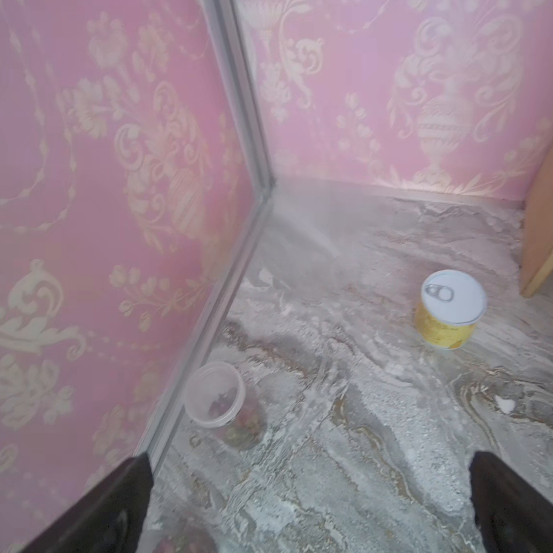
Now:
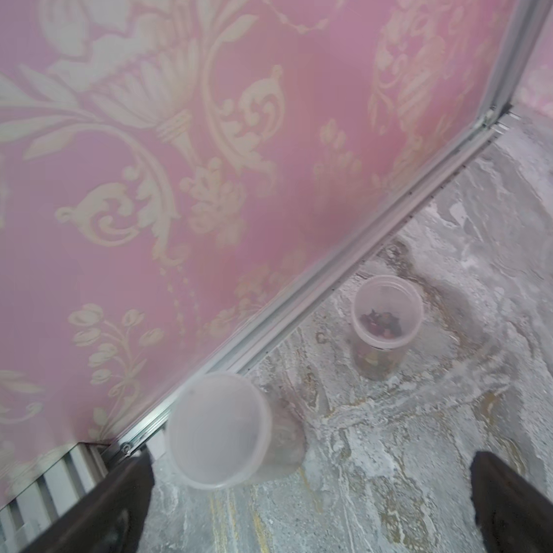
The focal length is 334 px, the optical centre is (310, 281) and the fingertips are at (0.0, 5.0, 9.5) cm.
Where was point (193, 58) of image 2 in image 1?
out of view
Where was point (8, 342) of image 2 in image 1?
out of view
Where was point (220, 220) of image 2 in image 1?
[39, 401]
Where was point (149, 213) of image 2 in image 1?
out of view
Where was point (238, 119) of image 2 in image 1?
[15, 316]
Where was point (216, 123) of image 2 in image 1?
out of view
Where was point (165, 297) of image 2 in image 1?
[10, 505]
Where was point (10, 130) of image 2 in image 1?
out of view
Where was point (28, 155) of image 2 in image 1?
out of view
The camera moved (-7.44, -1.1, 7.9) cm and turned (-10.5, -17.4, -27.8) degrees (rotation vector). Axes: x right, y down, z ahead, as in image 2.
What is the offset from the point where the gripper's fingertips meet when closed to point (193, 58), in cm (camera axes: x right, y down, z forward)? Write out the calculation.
Match in image 1: out of view, so can't triangulate
Depth by eye ≈ 20.2 cm
Right of the camera ≈ -7.1 cm
Down from the camera ≈ -12.7 cm
Offset = (right, down, depth) - fingertips = (-7.1, -12.7, 20.2) - (0.0, 5.0, 9.5) = (-7.1, -17.7, 10.7) cm
Would closing now pinch that exact spot? no
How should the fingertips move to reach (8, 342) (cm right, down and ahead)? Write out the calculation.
Match in image 1: out of view, so can't triangulate
Depth by eye ≈ 23.1 cm
Right of the camera ≈ -21.0 cm
Down from the camera ≈ 3.9 cm
Offset = (right, down, depth) - fingertips = (-21.0, 3.9, 23.1) - (0.0, 5.0, 9.5) = (-21.0, -1.1, 13.6) cm
Would closing now pinch that exact spot? no
